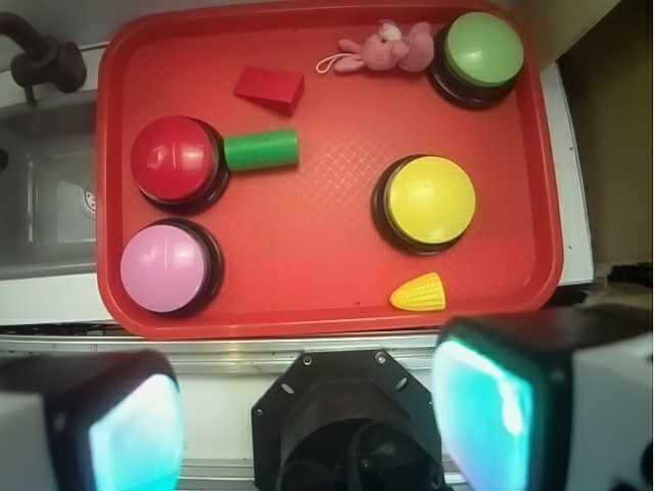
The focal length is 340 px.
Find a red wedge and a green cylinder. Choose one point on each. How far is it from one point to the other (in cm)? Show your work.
Red wedge: pixel (270, 88), depth ~ 28.8 cm
Green cylinder: pixel (262, 148), depth ~ 27.6 cm
Gap in the image plane ~ 5.7 cm
Depth gap = 28.8 - 27.6 = 1.2 cm
Distance = sqrt(gap in the image plane**2 + depth gap**2) = sqrt(5.7**2 + 1.2**2) = 5.8 cm
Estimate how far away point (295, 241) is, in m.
0.297
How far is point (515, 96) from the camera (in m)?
0.305
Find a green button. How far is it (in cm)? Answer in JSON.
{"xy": [476, 50], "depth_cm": 27.6}
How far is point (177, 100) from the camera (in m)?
0.305
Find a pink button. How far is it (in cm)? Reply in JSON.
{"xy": [164, 268], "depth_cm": 26.7}
